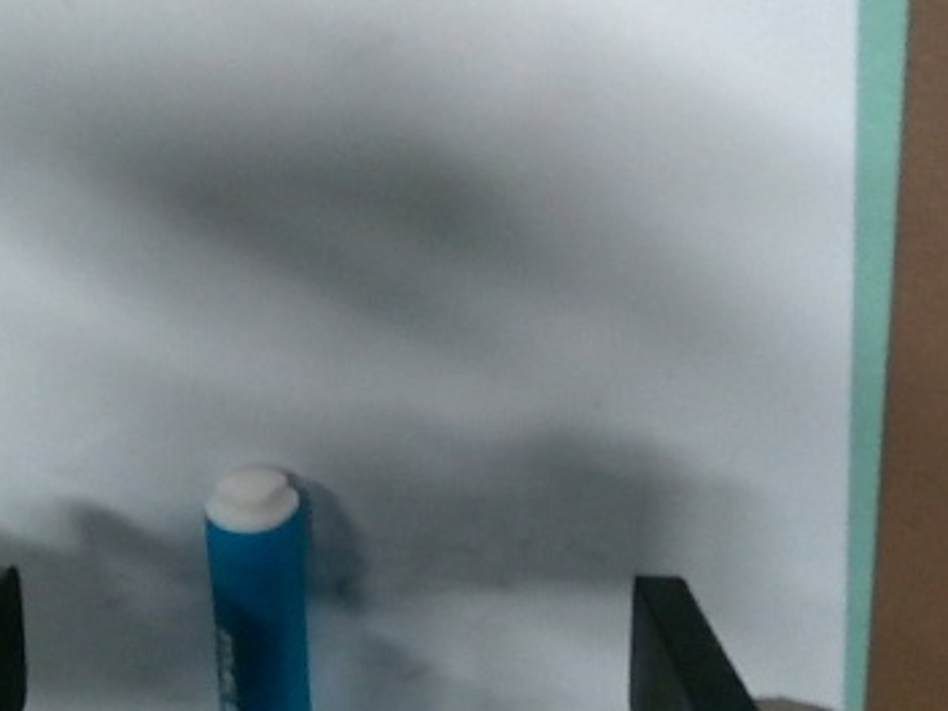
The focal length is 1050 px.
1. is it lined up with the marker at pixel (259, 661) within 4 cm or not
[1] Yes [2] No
[1]
